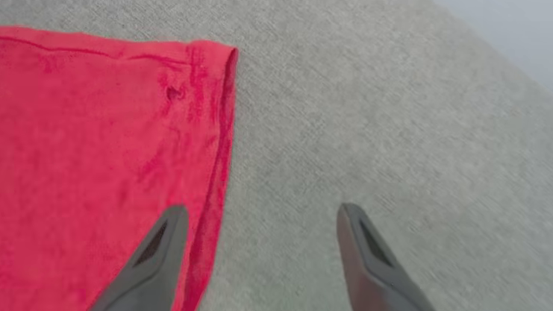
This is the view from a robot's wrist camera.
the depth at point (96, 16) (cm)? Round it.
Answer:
Approximately 22 cm
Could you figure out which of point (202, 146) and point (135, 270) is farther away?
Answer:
Point (202, 146)
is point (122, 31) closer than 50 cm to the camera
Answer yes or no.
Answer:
Yes
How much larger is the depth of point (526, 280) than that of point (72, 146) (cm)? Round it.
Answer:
Approximately 4 cm
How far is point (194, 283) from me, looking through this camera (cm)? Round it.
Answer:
Approximately 19 cm
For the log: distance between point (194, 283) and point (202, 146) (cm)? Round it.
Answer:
Approximately 7 cm
